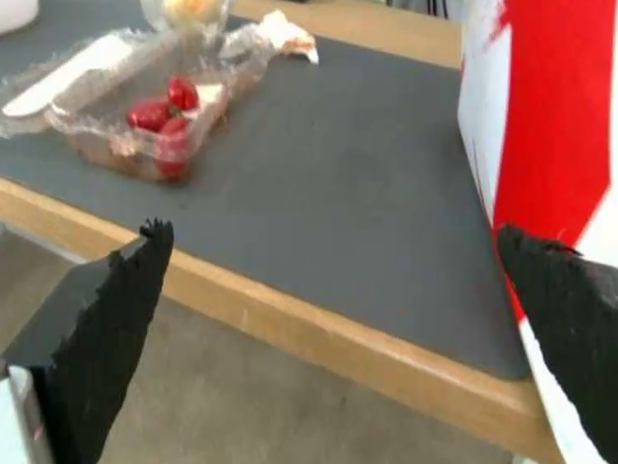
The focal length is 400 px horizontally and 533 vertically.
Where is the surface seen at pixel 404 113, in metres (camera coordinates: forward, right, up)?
(0.397, 0.095, 0.088)

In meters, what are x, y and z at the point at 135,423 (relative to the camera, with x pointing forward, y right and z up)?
(0.964, -0.421, -0.348)

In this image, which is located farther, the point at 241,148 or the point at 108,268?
the point at 241,148

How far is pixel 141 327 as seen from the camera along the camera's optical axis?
4.62 inches

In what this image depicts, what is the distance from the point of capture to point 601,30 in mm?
126

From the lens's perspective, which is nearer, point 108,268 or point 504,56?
point 108,268

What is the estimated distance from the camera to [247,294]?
0.697ft

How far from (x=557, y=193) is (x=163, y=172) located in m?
0.228

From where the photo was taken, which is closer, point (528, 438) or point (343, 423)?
point (528, 438)

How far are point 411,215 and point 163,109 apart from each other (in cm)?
18.9

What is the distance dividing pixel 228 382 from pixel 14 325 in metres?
0.631

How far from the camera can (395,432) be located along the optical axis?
1037 millimetres

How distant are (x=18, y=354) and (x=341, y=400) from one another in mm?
1058

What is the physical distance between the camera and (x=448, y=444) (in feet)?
3.394

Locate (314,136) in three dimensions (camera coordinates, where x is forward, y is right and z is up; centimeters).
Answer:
(34.3, 0.5, 6.1)

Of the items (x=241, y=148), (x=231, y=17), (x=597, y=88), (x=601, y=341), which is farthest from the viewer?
(x=231, y=17)

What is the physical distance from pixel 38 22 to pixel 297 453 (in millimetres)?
815

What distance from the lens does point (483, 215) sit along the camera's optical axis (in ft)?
0.947

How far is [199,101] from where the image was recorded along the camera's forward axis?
337 mm

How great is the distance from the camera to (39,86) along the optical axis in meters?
0.339

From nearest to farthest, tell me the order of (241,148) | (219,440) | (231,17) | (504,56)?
(504,56), (241,148), (231,17), (219,440)

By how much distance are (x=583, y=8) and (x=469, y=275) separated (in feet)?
0.431

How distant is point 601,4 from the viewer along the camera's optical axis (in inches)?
4.95
